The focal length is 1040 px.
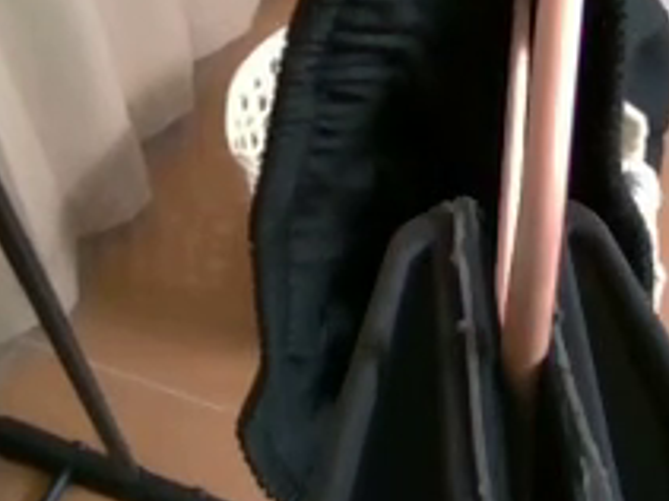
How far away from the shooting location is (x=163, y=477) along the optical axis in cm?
124.3

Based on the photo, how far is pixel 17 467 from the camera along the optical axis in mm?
1272

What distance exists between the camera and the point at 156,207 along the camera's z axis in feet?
4.99

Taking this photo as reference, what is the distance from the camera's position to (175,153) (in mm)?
1583

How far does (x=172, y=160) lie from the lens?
1.57 metres

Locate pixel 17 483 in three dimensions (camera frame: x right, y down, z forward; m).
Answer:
(-0.371, 0.278, 1.261)

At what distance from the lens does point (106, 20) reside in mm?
1303

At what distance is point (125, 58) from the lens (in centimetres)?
139.1

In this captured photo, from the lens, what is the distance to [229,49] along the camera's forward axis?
1696 mm

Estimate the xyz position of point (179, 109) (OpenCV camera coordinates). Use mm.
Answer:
(-224, -212, 1589)

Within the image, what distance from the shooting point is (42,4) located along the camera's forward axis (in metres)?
1.15
